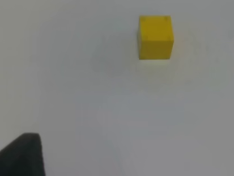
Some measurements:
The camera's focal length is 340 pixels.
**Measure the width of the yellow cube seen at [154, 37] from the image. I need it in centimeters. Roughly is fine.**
Looks like 4 cm.

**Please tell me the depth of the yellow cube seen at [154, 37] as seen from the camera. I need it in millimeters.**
That's 412 mm.

